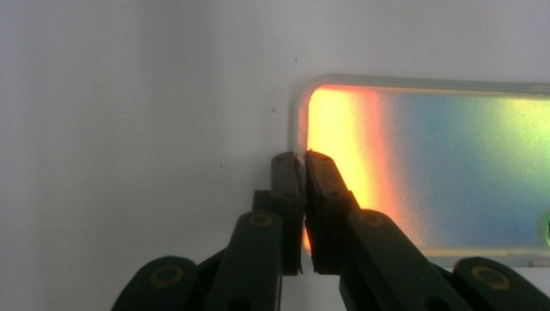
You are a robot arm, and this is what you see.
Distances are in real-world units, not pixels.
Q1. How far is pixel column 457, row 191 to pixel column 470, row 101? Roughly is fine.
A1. 0.04 m

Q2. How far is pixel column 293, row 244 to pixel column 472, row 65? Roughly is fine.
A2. 0.11 m

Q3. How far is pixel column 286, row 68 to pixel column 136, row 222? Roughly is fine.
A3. 0.09 m

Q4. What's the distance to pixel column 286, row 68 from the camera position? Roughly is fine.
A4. 0.11 m

